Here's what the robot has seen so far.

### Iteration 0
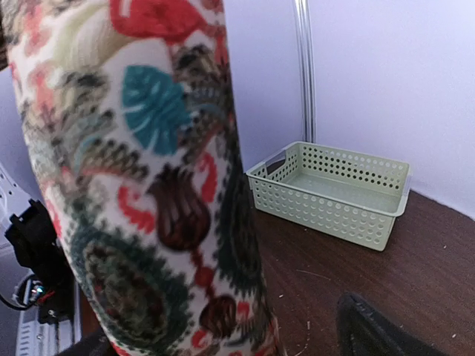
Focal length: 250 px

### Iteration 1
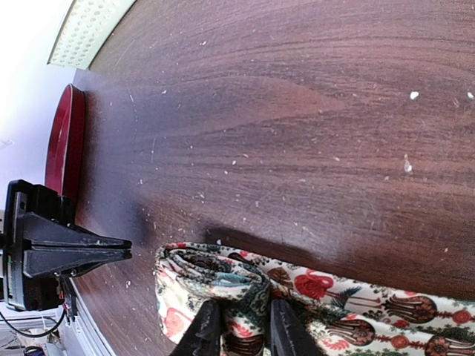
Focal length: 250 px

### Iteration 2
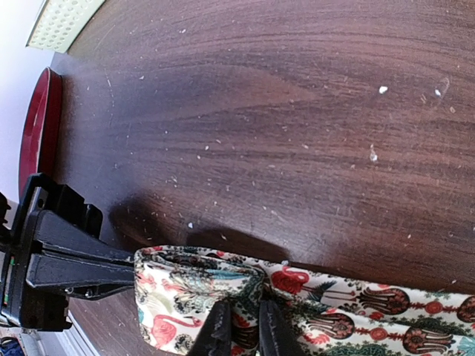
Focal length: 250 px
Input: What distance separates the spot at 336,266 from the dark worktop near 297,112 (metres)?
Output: 0.063 m
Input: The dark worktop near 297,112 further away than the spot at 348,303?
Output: yes
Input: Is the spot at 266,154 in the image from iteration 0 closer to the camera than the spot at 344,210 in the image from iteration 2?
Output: no
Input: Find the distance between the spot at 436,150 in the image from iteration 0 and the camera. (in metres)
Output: 0.448 m
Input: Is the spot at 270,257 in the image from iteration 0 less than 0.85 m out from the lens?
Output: yes
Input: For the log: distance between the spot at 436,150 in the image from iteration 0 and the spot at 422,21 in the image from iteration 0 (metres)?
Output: 0.292 m
